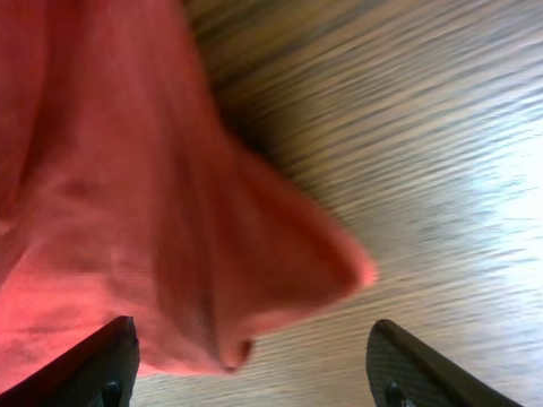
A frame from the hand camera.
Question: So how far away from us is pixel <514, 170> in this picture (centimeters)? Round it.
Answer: 9 cm

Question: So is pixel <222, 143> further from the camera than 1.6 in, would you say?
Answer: yes

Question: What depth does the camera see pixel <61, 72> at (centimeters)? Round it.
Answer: 8 cm

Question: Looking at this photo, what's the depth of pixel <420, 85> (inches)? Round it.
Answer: 3 in

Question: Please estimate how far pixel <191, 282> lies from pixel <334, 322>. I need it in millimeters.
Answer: 47 mm

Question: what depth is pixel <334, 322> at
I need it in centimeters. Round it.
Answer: 12 cm

